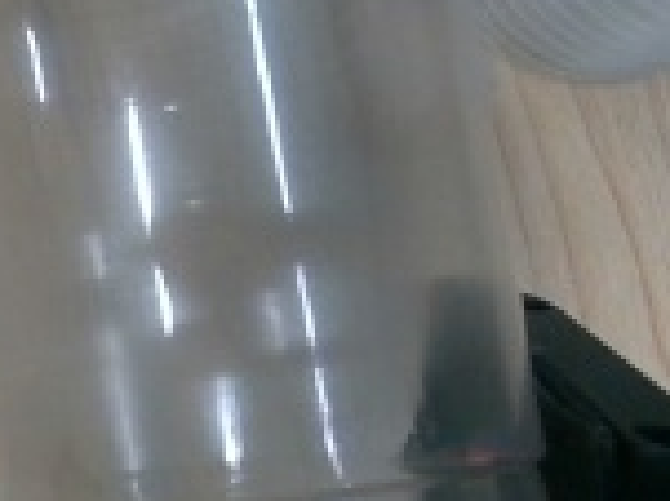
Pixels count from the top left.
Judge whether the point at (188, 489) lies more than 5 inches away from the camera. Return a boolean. False
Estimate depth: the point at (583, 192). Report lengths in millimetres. Depth: 220 millimetres.
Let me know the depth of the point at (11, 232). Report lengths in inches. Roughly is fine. 3 inches, roughly.
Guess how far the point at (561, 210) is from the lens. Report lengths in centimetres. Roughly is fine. Somewhere near 22 centimetres.
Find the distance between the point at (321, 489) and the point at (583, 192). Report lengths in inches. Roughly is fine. Just about 6 inches.
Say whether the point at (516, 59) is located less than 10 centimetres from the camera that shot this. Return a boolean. False
